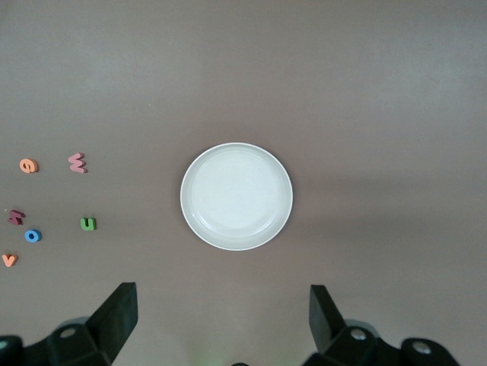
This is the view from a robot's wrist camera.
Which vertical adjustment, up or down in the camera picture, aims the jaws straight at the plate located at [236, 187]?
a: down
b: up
b
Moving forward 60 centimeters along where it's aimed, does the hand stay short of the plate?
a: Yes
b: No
b
